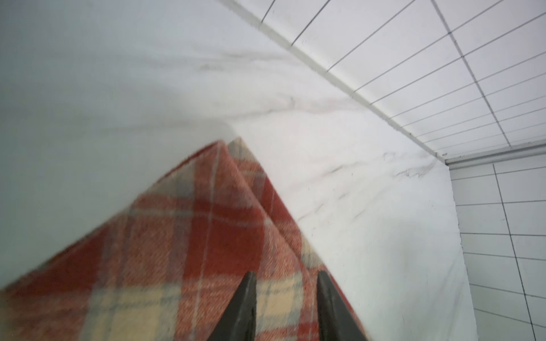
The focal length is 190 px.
Comparing the plaid at <177, 250> with the point at <445, 226>, the nearer to the camera is the plaid at <177, 250>.
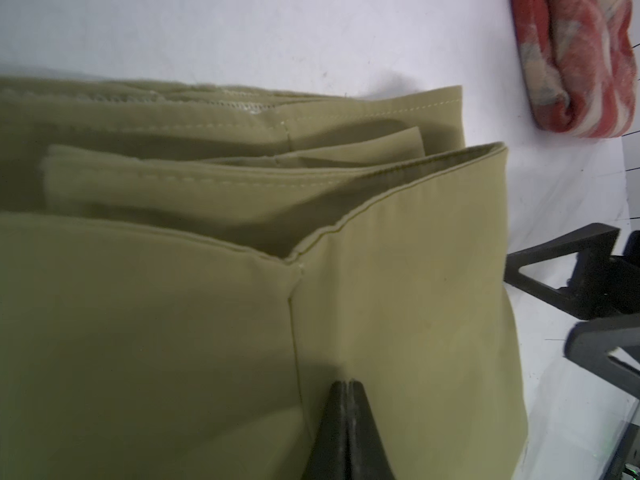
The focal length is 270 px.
Comparing the point at <428, 60> with the red plaid skirt at <575, 63>, the nearer to the camera is the point at <428, 60>.
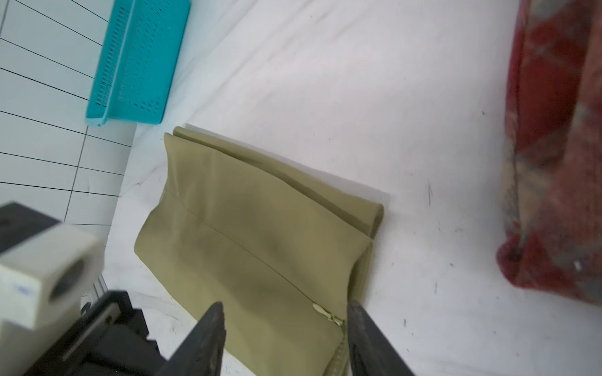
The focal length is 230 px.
Comparing the point at <319, 120> with the point at <255, 128>, the nearer to the camera is the point at <319, 120>.
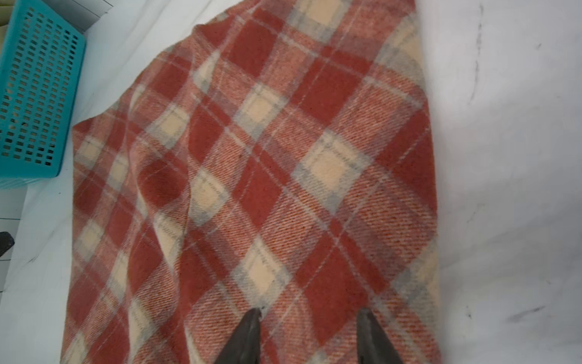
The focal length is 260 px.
Comparing the teal perforated basket at <29, 104> with the skirt at <267, 185>, the nearer to the camera is the skirt.
